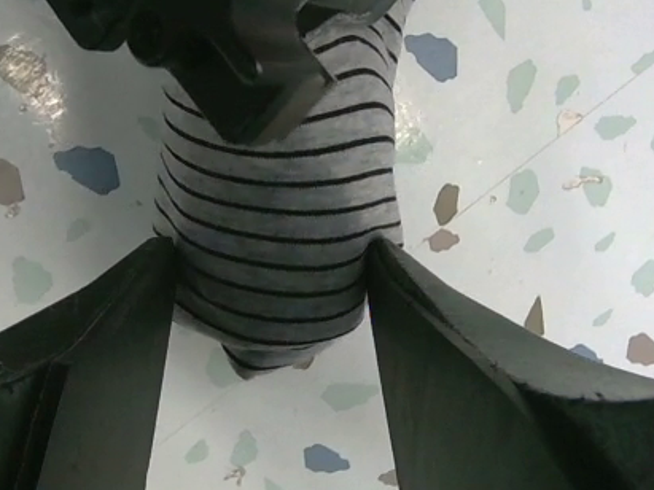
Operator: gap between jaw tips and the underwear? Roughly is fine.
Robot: Approximately 2cm
